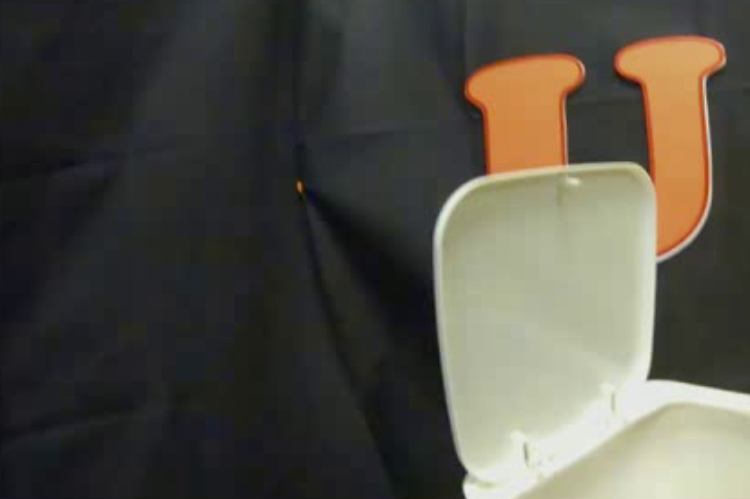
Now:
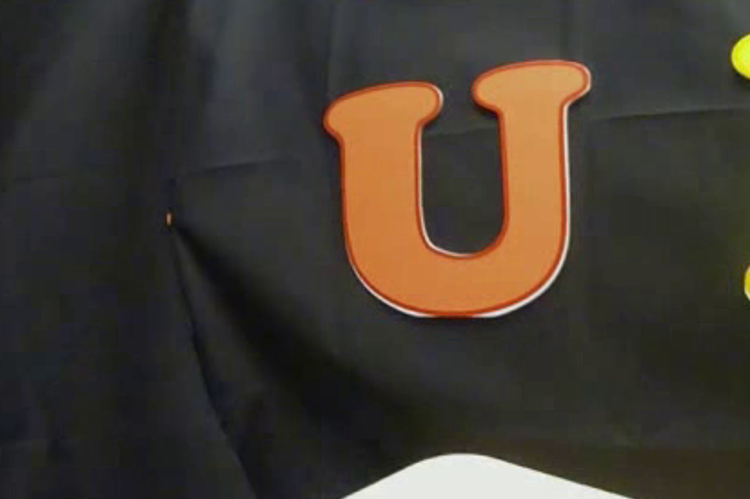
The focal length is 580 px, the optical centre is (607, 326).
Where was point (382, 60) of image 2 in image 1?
[515, 35]
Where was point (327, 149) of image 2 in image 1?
[469, 117]
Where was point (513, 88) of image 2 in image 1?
[653, 61]
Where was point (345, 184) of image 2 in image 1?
[489, 149]
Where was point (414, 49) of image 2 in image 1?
[547, 26]
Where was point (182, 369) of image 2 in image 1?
[309, 333]
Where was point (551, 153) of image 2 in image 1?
[693, 120]
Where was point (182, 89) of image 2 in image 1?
[302, 63]
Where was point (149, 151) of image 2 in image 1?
[272, 121]
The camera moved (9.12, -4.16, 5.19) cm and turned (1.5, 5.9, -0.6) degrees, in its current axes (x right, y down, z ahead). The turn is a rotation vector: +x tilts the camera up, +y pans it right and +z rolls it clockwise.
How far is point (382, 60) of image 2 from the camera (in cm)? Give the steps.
Match in image 1: (515, 35)
Lens distortion: too large to triangulate
Depth by eye ~ 57.0 cm
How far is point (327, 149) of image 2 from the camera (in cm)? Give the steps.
Match in image 1: (469, 117)
Lens distortion: too large to triangulate
Depth by eye ~ 60.0 cm
